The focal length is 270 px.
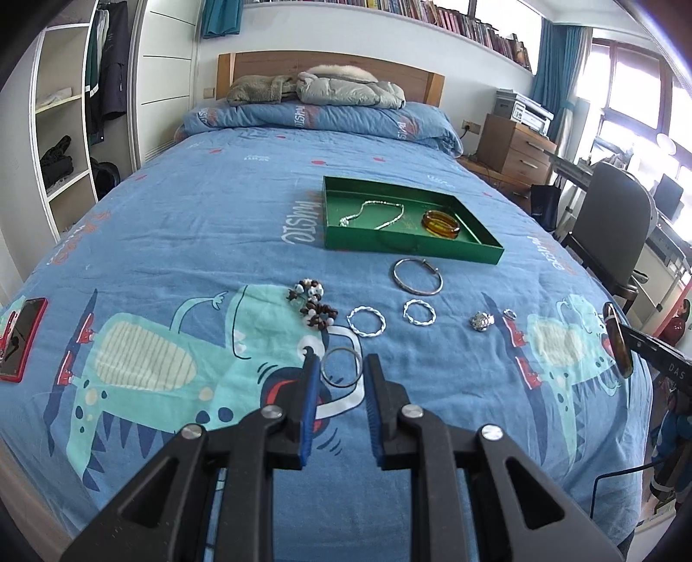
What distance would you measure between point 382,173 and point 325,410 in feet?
2.156

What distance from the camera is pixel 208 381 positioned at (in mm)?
211

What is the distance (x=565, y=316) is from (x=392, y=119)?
1.301 meters

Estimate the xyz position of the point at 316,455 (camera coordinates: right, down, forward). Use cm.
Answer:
(-2.0, 13.0, 18.2)

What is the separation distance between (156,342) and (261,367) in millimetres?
122

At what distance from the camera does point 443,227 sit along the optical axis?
439 millimetres

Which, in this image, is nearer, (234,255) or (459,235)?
(234,255)

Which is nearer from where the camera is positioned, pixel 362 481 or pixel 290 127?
pixel 362 481

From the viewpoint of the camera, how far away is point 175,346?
9.02 inches

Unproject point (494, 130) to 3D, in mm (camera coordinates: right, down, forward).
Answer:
(1164, -1226, 1506)

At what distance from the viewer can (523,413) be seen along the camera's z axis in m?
0.214

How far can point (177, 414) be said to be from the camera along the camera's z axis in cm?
18.2

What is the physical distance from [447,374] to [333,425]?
12.7 cm

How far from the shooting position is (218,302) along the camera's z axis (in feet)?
0.901

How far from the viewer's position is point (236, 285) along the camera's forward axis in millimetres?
296

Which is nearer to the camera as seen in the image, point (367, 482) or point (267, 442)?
point (267, 442)

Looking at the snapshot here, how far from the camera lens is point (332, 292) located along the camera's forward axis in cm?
31.0

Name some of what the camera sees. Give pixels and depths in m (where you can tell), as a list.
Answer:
- bead bracelet (312, 302)
- thin silver ring (341, 362)
- silver bangle (417, 282)
- small ring (510, 313)
- watch (482, 321): 0.292 m
- red phone (19, 333)
